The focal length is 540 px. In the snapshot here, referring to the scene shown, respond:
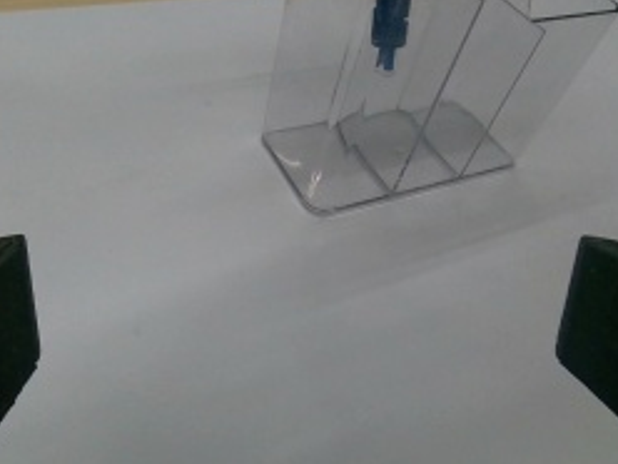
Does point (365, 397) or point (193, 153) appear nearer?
point (365, 397)

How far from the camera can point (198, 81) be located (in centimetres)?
29.3

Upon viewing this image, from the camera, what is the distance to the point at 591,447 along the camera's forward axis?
0.196m

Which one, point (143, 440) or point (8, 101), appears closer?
point (143, 440)

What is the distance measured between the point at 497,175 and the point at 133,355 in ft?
0.666

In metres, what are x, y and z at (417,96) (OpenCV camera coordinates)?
(0.041, -0.052, 0.212)

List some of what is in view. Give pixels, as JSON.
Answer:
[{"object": "clear holder", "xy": [432, 88]}]

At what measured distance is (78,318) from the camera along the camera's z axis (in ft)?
0.609

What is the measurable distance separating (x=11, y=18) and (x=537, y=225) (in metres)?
0.303

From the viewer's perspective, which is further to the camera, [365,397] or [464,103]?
[464,103]

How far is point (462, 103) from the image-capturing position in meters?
0.229

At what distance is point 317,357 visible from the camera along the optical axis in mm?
196

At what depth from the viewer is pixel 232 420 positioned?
17.4cm

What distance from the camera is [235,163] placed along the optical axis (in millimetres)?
256

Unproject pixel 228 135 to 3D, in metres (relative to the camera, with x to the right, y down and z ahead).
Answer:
(-0.041, -0.047, 0.268)

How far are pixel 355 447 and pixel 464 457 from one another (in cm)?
3.8

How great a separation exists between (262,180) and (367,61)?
0.083 meters

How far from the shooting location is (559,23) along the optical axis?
0.219 meters
